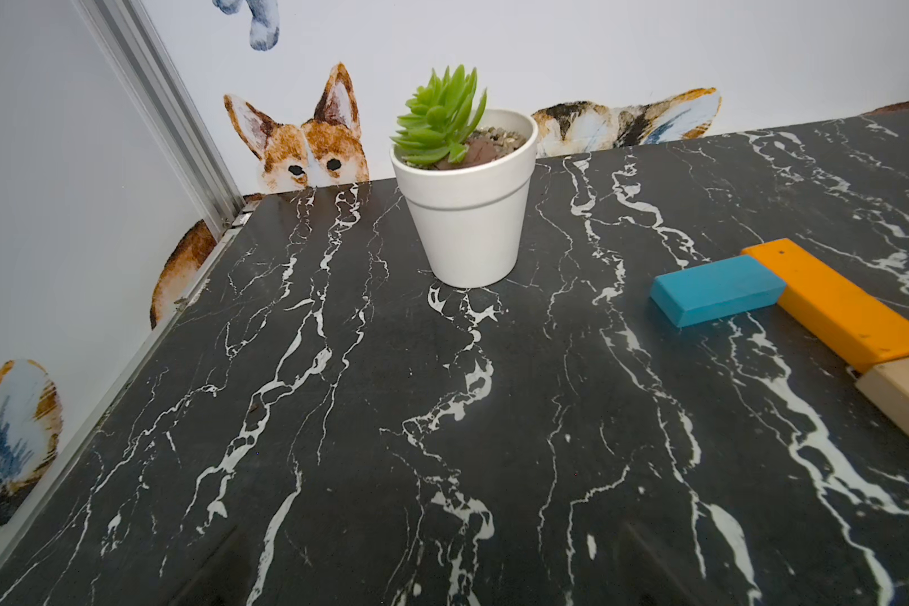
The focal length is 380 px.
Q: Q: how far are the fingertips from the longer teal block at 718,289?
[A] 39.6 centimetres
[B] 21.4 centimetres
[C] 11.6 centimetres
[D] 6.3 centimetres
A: B
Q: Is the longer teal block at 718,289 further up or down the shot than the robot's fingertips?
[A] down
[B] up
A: B
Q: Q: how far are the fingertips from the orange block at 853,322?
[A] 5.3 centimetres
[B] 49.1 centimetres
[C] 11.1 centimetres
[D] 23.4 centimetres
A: D
